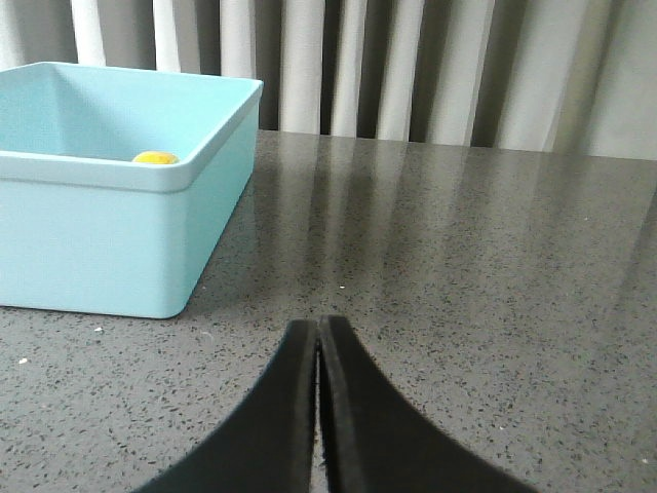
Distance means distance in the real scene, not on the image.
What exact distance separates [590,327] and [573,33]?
1.600ft

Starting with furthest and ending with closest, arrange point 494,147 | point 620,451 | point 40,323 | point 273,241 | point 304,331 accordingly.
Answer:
point 494,147, point 273,241, point 40,323, point 620,451, point 304,331

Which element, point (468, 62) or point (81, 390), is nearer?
point (81, 390)

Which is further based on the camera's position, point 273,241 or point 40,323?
point 273,241

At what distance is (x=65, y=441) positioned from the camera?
0.770 ft

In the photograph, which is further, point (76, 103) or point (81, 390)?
point (76, 103)

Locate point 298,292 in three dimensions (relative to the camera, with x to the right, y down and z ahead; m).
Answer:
(-0.022, 0.049, 0.359)

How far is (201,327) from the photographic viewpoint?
31.4 centimetres

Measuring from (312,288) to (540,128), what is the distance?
530mm

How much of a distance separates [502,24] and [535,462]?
2.029ft

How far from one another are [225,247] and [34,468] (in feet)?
0.709

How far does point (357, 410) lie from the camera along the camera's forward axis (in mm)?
75

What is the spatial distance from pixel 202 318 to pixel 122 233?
7.5 cm

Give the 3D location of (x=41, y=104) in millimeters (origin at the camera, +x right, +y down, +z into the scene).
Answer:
(-293, -122, 518)

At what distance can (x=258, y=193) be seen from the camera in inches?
20.69

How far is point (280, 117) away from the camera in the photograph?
78.5 cm

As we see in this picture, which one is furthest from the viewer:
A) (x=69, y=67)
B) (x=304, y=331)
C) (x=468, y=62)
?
(x=468, y=62)

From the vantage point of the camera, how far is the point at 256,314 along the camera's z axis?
1.083 feet

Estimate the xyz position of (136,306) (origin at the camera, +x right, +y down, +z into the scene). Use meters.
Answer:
(-0.118, 0.050, 0.308)

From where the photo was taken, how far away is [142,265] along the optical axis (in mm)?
293

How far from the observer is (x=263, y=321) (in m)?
0.324

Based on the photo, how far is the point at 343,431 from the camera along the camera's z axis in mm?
73

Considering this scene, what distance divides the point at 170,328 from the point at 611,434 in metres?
0.251
